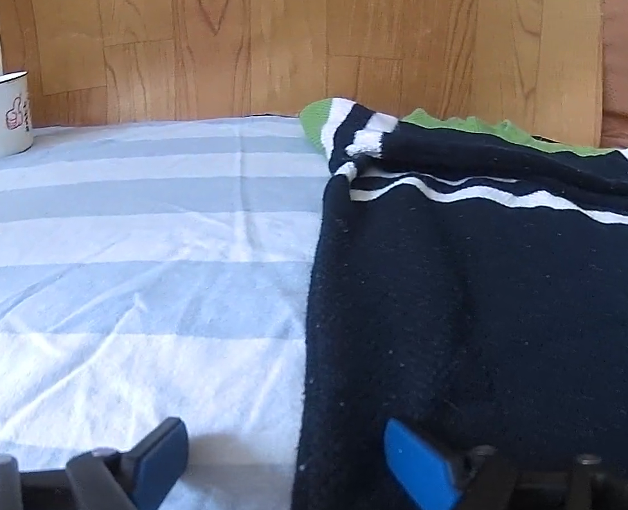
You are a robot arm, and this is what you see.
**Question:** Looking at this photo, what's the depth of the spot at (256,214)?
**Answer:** roughly 308 mm

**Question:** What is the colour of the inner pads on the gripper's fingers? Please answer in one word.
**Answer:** Blue

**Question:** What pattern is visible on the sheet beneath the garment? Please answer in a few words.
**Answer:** Broad horizontal stripes

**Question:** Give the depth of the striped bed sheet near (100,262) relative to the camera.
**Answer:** roughly 251 mm

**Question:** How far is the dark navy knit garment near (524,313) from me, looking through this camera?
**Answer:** roughly 224 mm

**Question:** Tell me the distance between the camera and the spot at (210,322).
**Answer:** roughly 212 mm

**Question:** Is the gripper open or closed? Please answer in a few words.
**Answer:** The gripper is open.

